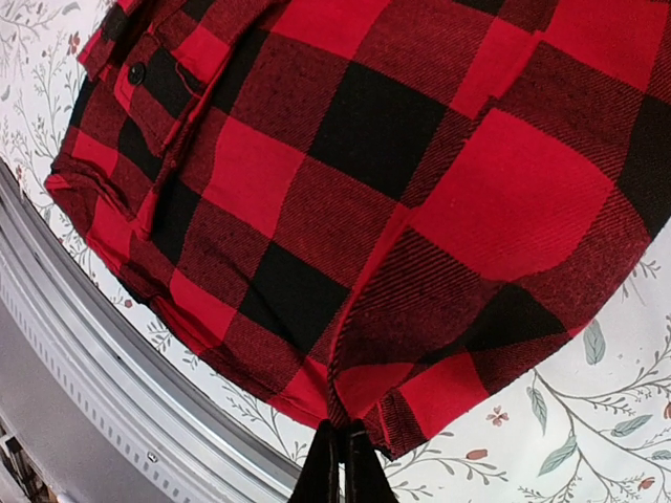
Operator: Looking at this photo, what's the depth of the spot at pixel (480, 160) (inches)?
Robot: approx. 4.4 inches
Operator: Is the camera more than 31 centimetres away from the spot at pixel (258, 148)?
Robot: no
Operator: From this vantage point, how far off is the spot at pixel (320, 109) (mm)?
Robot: approx. 129 millimetres
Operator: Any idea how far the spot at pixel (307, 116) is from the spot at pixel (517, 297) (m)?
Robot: approx. 0.103 metres
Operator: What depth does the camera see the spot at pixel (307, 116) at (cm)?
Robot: approx. 13.1 centimetres
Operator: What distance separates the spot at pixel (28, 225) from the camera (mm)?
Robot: approx. 227 millimetres
